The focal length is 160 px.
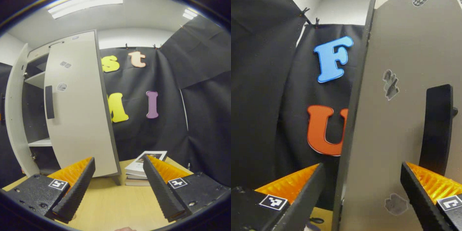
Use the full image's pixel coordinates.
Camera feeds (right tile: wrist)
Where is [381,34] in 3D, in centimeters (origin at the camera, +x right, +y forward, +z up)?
(7.7, 31.3, 21.1)

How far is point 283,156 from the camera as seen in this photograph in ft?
2.80

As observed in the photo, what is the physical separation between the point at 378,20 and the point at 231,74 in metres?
0.62

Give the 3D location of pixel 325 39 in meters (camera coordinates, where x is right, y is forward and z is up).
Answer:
(-0.155, 0.940, 0.569)

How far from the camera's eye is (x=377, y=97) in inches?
11.48

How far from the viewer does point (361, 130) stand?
0.31 meters

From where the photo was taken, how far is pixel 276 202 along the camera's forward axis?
2.98 inches

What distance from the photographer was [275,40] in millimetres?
727

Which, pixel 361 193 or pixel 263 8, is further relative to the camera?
pixel 263 8

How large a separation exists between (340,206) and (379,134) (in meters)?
0.23

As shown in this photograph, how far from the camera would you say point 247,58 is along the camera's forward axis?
58.3 centimetres

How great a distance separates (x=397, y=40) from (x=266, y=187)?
326 mm

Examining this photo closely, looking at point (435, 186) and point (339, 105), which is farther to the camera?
point (339, 105)

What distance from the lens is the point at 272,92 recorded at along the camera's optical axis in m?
0.79

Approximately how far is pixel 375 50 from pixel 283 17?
0.76 metres

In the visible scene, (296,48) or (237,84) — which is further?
(296,48)

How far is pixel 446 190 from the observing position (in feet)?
0.28

